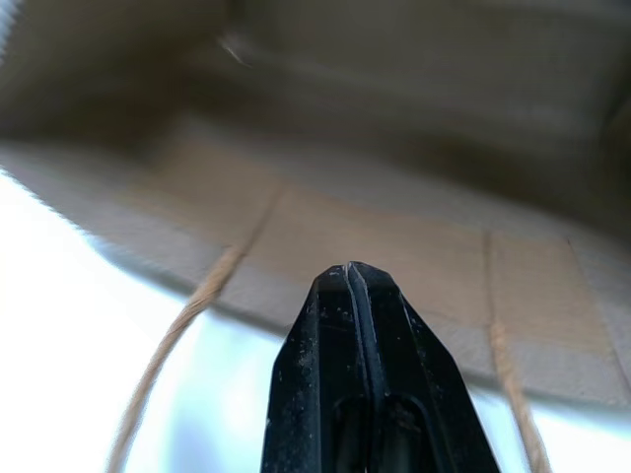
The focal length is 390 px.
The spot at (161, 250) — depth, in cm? 12.5
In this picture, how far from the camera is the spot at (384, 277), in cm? 7.9
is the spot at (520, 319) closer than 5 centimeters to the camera no
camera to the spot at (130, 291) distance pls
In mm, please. 129
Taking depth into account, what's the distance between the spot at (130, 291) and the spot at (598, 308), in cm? 15.4
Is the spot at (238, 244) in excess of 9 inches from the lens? no
